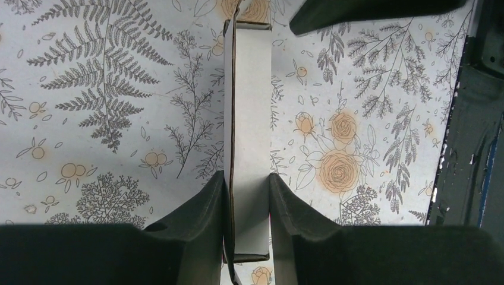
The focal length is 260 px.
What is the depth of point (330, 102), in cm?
23.8
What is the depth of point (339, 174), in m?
0.24
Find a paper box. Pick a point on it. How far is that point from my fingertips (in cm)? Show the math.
Where the fingertips would meet: at (249, 177), depth ≈ 14.9 cm
Paper box: at (247, 35), depth ≈ 13.7 cm
Forward = object depth - fingertip depth = 13.7 - 14.9 = -1.2 cm
Right of the fingertips ≈ -0.1 cm
Down from the fingertips ≈ -7.8 cm
Distance = sqrt(forward^2 + right^2 + down^2) = sqrt((-1.2)^2 + (-0.1)^2 + (-7.8)^2) = 7.9 cm
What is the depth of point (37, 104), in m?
0.19
